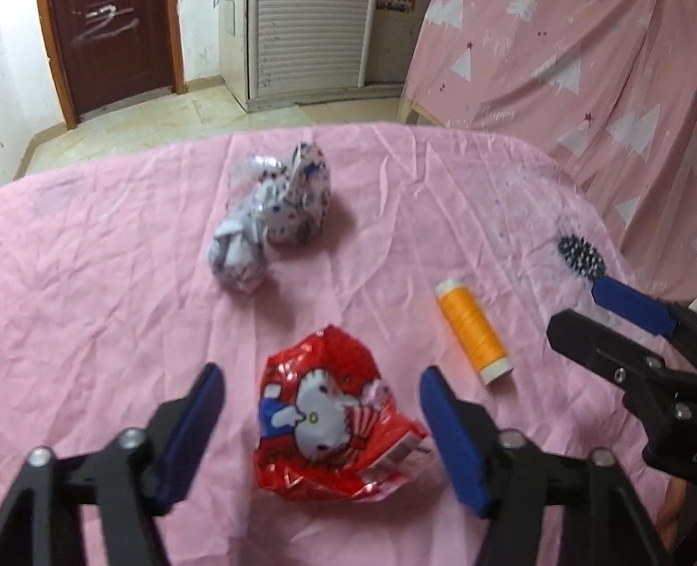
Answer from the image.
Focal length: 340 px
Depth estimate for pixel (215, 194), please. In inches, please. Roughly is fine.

8 in

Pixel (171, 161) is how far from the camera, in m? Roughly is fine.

0.22 m

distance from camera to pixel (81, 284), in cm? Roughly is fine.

15 cm

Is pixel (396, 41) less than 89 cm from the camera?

no

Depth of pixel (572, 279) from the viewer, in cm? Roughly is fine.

21 cm

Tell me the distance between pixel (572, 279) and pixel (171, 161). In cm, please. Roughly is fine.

30 cm

